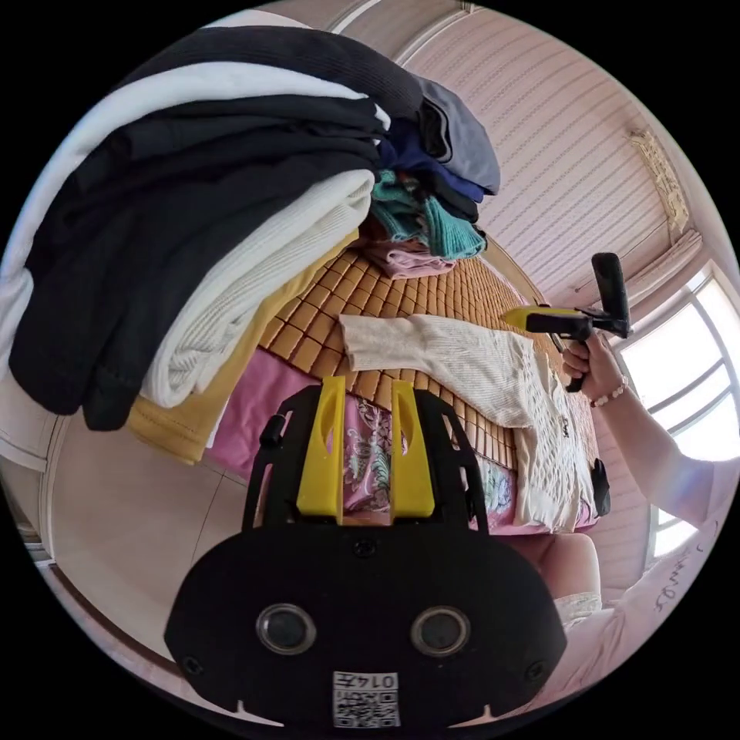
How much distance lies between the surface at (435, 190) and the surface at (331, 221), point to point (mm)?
251
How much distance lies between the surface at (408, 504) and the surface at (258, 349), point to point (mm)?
238
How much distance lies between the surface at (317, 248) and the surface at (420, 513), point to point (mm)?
176
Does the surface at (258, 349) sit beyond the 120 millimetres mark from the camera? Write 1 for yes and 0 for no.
1
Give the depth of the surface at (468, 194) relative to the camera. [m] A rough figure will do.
0.33
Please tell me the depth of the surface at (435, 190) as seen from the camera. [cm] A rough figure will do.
27
